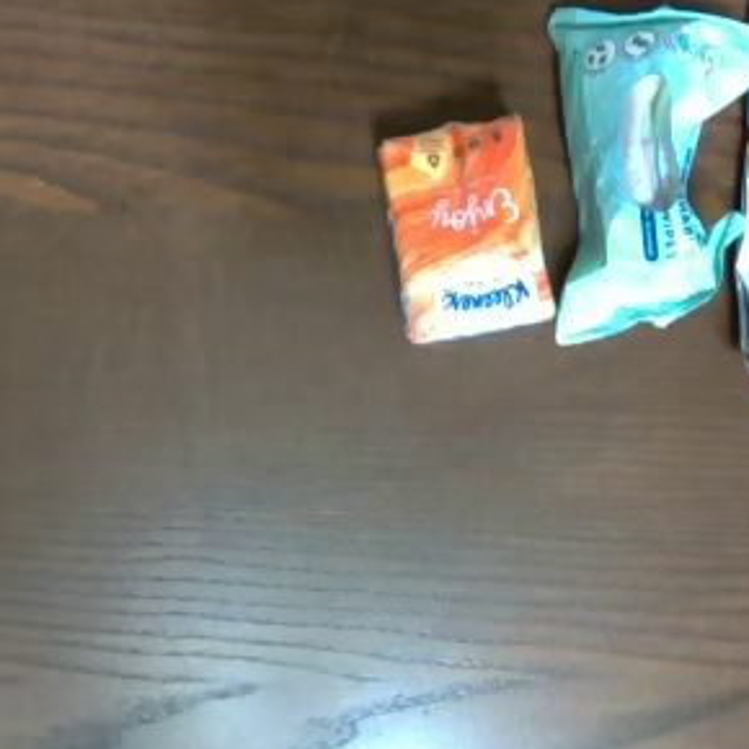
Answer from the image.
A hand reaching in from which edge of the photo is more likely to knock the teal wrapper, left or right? right
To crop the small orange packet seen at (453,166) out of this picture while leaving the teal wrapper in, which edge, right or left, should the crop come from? left
